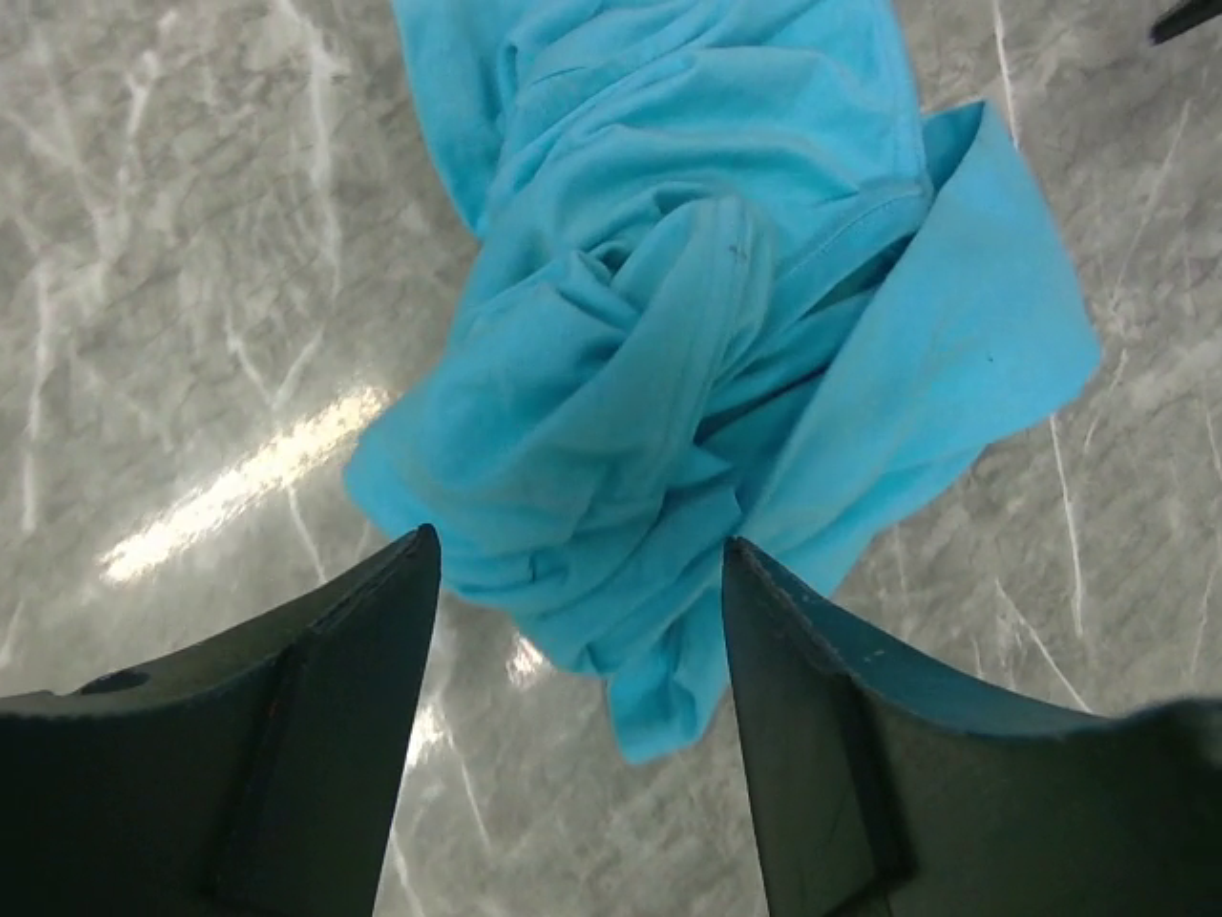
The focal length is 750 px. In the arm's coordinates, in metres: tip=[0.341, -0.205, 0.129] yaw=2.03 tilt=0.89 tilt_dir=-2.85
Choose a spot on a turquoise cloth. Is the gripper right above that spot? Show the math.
Turquoise cloth: pixel (766, 297)
Where the gripper would land: (544, 523)
Error right in the picture ≈ 0.059 m
Error up in the picture ≈ 0.063 m
Picture right, in the arm's axes = (cos(yaw), sin(yaw)) = (cos(2.03), sin(2.03)) = (-0.443, 0.896)
Picture up, in the arm's axes = (-sin(yaw), cos(yaw)) = (-0.896, -0.443)
Move = error right × picture right + error up × picture up = 0.059 × (-0.443, 0.896) + 0.063 × (-0.896, -0.443) = (-0.083, 0.025) m
Goal = tip + move = (0.341, -0.205) + (-0.083, 0.025) = (0.258, -0.180) m
Length of the move = √((-0.083)² + 0.025²) = 0.087 m
Lined up (within 0.02 m)? 0.087 ≥ 0.02, so no
